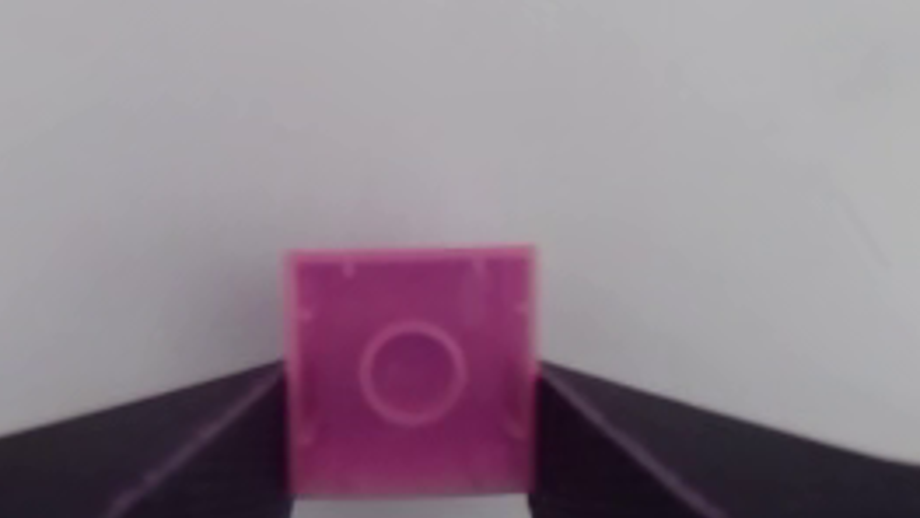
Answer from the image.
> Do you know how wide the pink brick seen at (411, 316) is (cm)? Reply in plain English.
The real-world width of the pink brick seen at (411, 316) is close to 3.1 cm.
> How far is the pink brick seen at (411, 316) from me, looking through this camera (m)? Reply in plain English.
From where the picture was taken, the pink brick seen at (411, 316) is about 0.097 m away.
